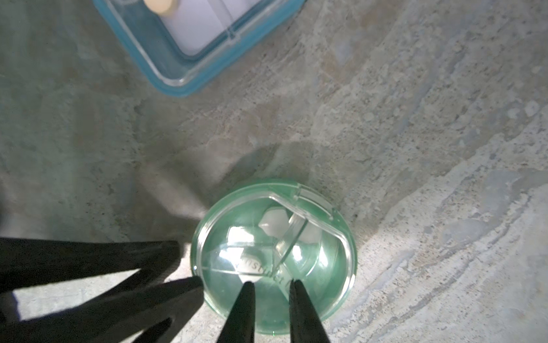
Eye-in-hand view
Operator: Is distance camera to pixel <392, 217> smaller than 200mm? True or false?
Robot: true
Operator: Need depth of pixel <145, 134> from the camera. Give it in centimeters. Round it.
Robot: About 10cm.
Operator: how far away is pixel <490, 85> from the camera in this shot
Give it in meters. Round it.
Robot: Somewhere near 0.10m.
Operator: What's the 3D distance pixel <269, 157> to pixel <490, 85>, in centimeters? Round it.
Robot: roughly 11cm
